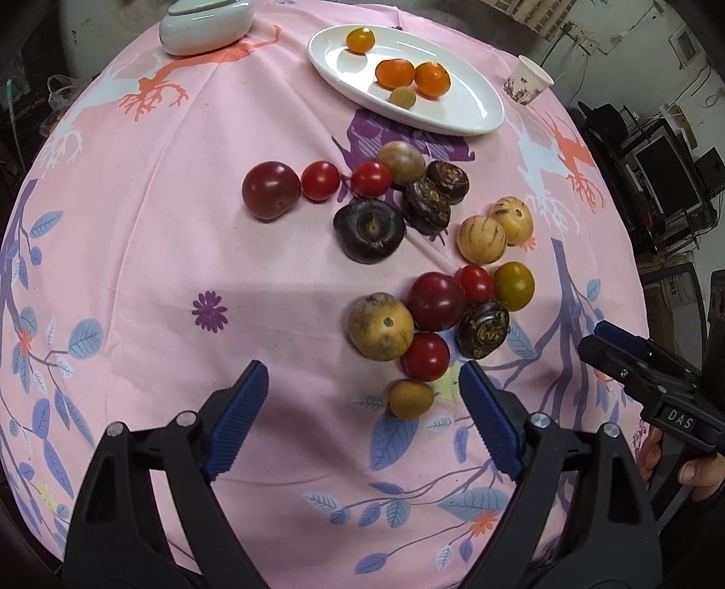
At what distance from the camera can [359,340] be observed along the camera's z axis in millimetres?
161

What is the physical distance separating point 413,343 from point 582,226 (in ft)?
1.064

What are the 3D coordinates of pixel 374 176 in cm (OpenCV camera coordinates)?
(0.8, -8.1, 19.1)

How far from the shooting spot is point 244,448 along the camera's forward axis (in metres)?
0.140

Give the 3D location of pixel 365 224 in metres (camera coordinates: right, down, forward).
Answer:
(0.002, -0.042, 0.183)

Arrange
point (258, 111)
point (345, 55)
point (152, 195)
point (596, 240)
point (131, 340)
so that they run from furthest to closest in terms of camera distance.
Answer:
point (596, 240) → point (345, 55) → point (258, 111) → point (152, 195) → point (131, 340)

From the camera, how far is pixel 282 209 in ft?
0.588

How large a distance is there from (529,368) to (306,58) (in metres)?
0.420

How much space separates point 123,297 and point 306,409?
15.0 centimetres

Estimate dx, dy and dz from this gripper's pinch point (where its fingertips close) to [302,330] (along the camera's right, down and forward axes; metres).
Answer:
(-0.038, -0.008, 0.043)

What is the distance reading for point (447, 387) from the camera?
18.6 centimetres

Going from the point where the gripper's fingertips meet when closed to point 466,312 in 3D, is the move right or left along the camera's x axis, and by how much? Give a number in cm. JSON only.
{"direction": "right", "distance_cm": 7.3}

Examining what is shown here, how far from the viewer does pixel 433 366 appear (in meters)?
0.164

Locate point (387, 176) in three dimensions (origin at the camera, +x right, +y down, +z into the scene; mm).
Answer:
(18, -82, 194)

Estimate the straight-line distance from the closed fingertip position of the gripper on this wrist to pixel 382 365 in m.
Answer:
0.053

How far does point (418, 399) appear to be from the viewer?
159mm

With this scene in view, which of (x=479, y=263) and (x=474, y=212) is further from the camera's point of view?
(x=474, y=212)

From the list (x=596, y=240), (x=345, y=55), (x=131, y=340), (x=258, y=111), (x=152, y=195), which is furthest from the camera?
(x=596, y=240)

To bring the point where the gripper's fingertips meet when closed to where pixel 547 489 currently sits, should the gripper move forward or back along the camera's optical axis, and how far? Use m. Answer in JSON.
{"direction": "back", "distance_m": 0.089}

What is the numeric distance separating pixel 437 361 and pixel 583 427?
0.765 feet

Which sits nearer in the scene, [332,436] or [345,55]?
[332,436]

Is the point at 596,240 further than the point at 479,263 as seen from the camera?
Yes

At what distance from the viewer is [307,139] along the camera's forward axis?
0.211 m

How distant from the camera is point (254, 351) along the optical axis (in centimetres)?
16.1

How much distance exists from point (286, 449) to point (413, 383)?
9.1 cm

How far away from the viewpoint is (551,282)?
24.6cm

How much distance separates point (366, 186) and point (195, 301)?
14.3 cm
